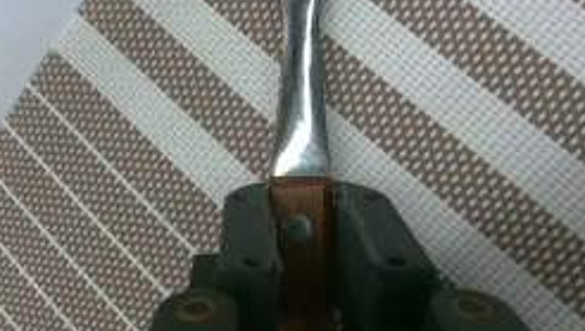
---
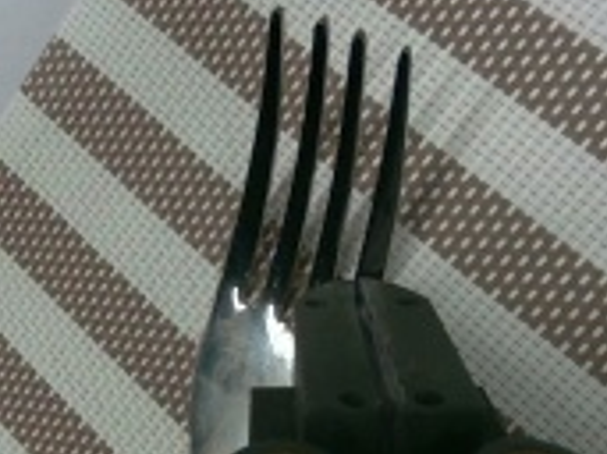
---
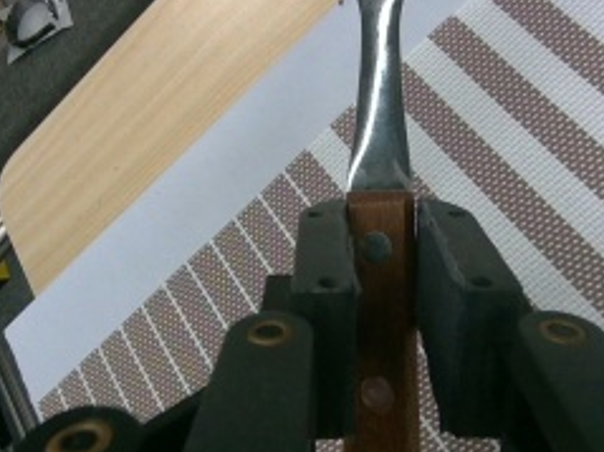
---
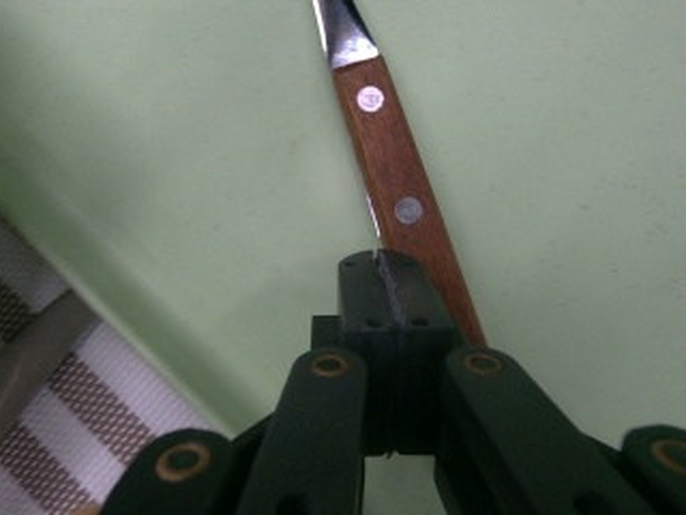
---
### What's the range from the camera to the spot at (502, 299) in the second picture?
Around 12.0 centimeters.

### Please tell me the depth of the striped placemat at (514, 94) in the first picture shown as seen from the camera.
Around 10.8 centimeters.

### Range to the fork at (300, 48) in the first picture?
Around 10.1 centimeters.

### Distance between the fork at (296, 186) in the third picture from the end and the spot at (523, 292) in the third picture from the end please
Around 3.9 centimeters.

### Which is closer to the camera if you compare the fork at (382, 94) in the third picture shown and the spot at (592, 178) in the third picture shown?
The fork at (382, 94) in the third picture shown.

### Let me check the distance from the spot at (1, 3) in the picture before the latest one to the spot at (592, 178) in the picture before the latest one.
Around 171.2 centimeters.

